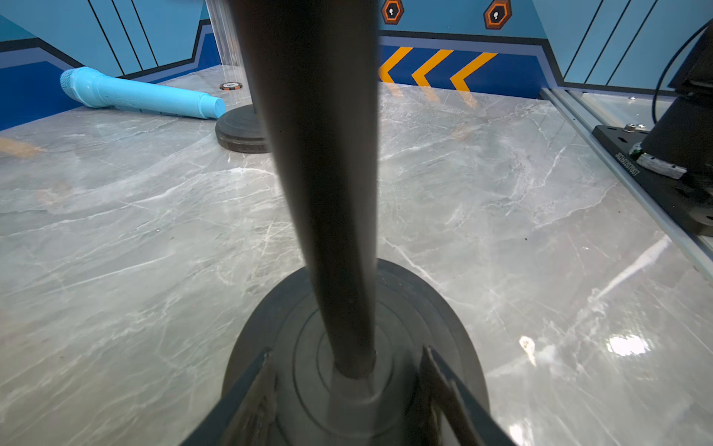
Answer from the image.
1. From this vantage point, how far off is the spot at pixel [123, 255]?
17.2 cm from the camera.
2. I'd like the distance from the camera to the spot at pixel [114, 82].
I'd say 34.6 cm.
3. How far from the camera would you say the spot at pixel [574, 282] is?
Roughly 16.3 cm.
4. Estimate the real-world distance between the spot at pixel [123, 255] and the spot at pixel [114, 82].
Roughly 31.6 cm in a straight line.
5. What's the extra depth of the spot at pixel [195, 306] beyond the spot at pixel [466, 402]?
7.8 cm behind.
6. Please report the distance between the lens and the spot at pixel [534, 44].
That's 46.6 cm.
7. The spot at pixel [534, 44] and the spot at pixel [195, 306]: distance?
I get 64.6 cm.
